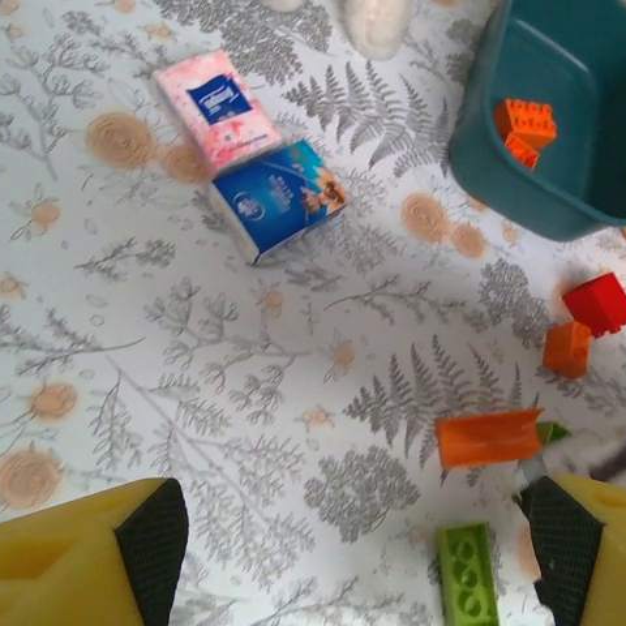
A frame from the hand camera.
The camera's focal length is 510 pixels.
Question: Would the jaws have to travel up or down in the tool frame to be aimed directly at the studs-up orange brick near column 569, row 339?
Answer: down

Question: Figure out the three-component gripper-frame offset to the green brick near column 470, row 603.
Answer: 7.3 centimetres right, then 22.5 centimetres down, then 13.3 centimetres forward

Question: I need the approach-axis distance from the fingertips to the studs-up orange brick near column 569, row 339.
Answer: 26.3 centimetres

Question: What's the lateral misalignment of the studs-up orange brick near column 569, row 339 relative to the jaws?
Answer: 16.2 centimetres right

